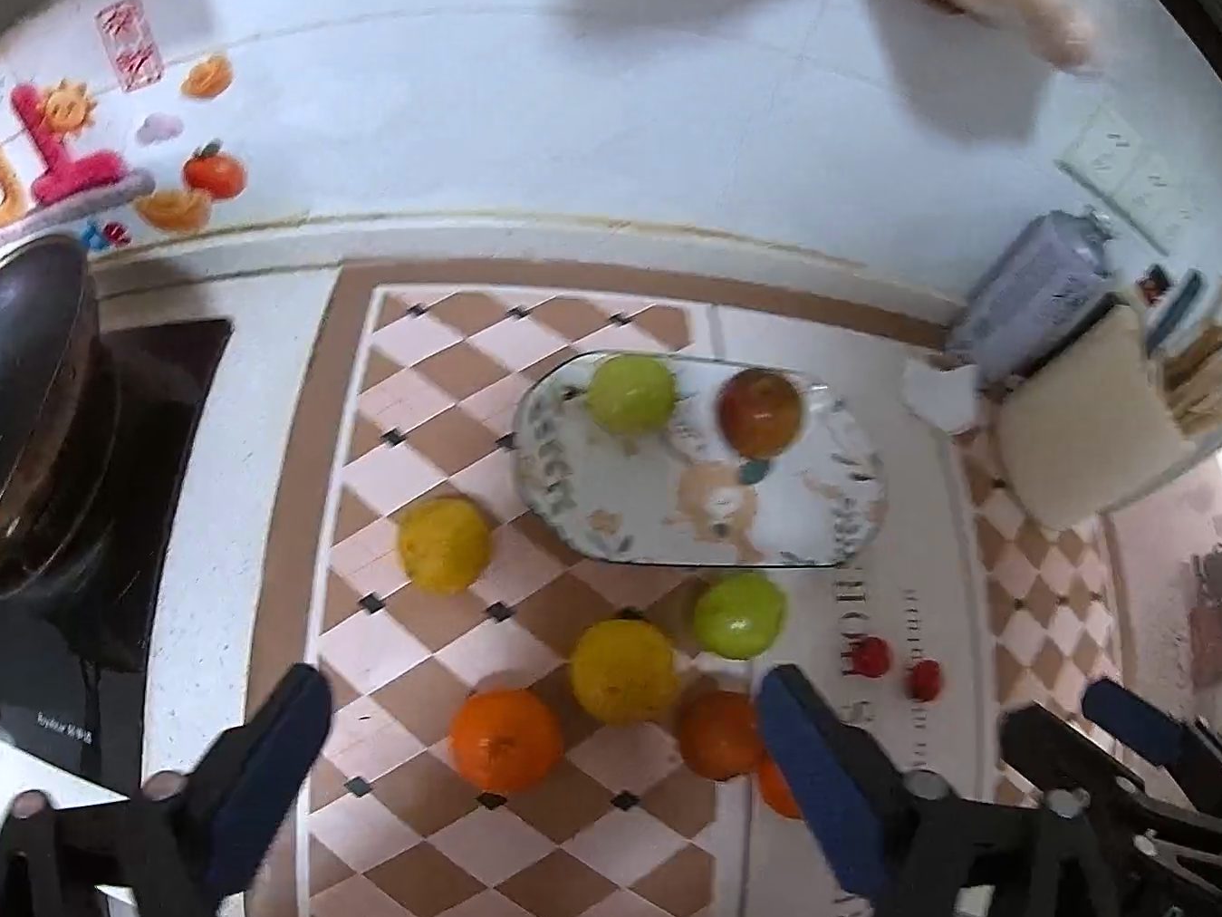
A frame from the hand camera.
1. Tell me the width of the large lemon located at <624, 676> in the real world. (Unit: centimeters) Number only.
5.7
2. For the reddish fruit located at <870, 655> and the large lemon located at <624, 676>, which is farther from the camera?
reddish fruit
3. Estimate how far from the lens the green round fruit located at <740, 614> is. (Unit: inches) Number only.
12.1
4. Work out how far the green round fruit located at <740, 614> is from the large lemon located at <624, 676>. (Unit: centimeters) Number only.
8.1
